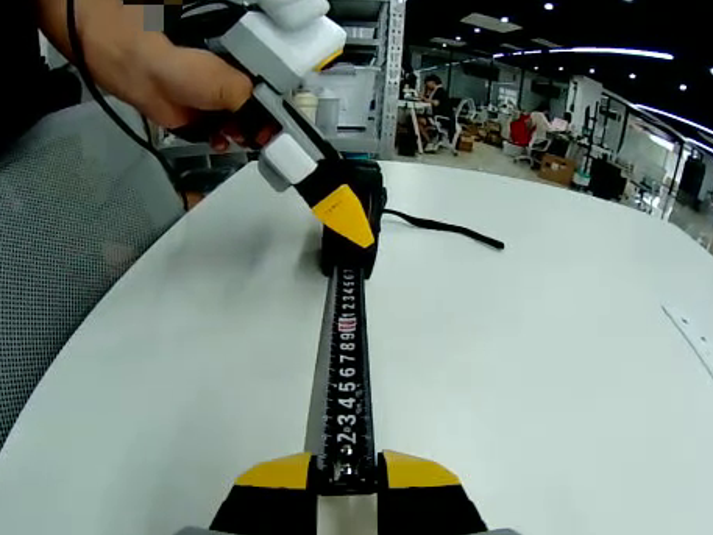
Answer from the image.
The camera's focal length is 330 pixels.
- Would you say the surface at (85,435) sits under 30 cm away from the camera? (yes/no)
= Yes
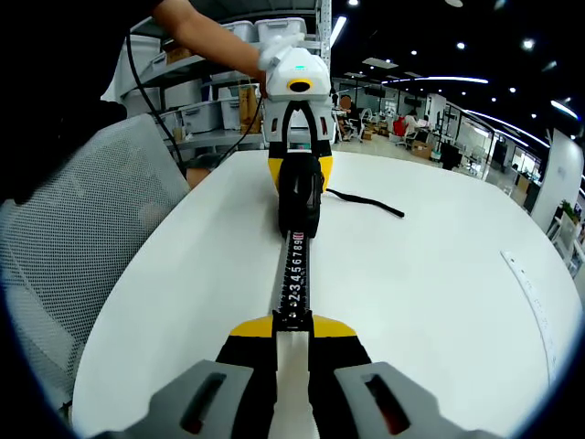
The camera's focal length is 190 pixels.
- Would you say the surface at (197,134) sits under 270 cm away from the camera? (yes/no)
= Yes
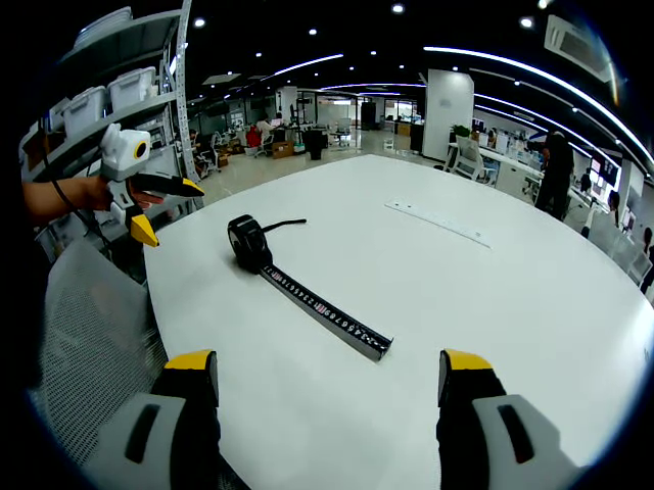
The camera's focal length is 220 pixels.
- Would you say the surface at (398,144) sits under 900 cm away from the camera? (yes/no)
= Yes
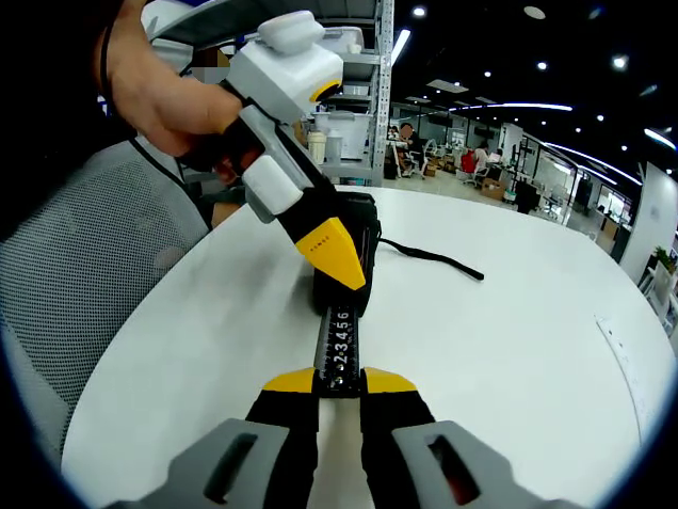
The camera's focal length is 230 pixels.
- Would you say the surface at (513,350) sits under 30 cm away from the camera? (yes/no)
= Yes
